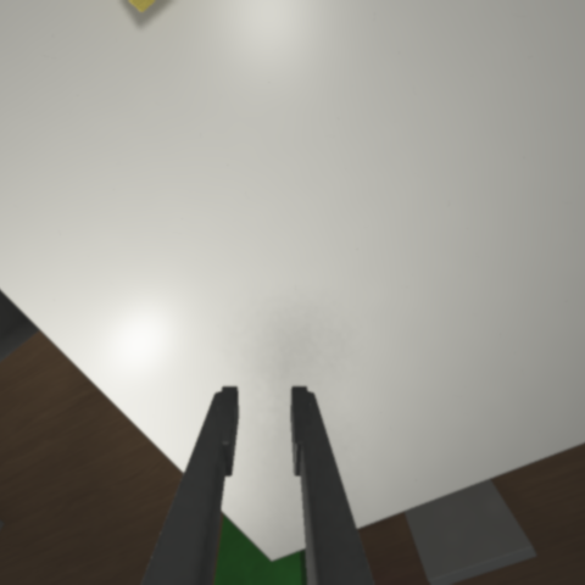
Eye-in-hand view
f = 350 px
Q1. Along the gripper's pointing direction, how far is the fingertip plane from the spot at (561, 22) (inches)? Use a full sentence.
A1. The approach depth from the fingertips to the spot at (561, 22) is about 11.1 in.

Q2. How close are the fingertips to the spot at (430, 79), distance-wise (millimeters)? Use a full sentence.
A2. From the fingertips, the distance to the spot at (430, 79) comes to 347 mm.

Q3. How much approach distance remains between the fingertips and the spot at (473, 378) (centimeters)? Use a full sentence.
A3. In the pointing direction, the distance still to close between the jaws and the spot at (473, 378) is 27.3 cm.

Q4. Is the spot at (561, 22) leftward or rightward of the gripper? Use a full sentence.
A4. Aligning the TCP with the spot at (561, 22) requires a shift to the right.

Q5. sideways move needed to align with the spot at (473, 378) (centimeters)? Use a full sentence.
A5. To be in line with the spot at (473, 378), the fingertips should slide 27.0 cm right.

